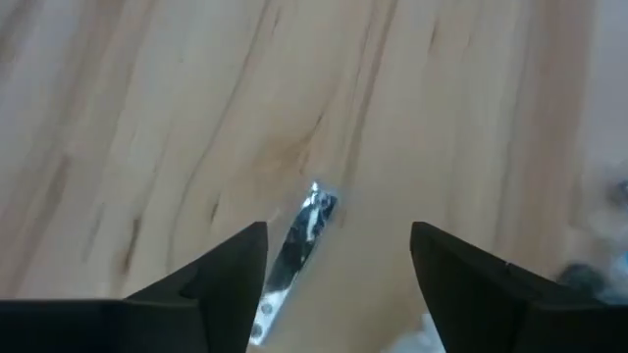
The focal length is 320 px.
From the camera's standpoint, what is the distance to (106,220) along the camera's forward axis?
159 millimetres

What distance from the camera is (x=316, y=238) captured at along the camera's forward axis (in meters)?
0.157

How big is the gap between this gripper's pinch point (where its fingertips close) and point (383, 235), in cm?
5.4

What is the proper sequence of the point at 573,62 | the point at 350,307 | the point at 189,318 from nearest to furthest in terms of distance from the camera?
the point at 189,318, the point at 350,307, the point at 573,62

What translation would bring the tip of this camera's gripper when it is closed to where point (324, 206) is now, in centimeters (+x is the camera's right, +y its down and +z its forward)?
(-0.6, -0.6, 5.0)

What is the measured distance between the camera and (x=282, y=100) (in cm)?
16.9

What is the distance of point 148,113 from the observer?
168mm

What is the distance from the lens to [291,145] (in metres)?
0.165

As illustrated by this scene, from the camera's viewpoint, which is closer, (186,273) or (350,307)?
(186,273)

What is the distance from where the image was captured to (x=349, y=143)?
0.543ft

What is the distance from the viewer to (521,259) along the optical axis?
155mm

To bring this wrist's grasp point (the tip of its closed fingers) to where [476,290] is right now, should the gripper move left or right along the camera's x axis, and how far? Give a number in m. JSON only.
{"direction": "right", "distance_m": 0.026}

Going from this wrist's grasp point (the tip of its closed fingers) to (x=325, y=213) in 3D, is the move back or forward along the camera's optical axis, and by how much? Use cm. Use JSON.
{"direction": "forward", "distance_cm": 5.0}

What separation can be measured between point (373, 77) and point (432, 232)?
104mm

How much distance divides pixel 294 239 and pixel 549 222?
12.9 cm

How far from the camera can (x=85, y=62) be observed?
173 millimetres

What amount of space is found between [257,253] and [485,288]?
0.057 meters

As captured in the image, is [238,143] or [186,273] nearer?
[186,273]

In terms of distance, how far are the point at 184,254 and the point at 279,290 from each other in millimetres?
50

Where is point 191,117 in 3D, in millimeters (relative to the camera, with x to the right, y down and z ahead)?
(-66, -33, 168)

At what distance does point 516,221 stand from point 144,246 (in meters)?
0.186

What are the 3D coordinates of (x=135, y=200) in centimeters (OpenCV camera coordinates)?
(-9.2, 1.1, 16.1)

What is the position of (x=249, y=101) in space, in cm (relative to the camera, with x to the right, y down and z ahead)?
(-3.5, -4.2, 16.9)

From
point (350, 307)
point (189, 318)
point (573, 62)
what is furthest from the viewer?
point (573, 62)

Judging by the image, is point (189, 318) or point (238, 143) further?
point (238, 143)

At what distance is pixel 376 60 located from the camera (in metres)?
0.173

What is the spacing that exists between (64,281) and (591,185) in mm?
269
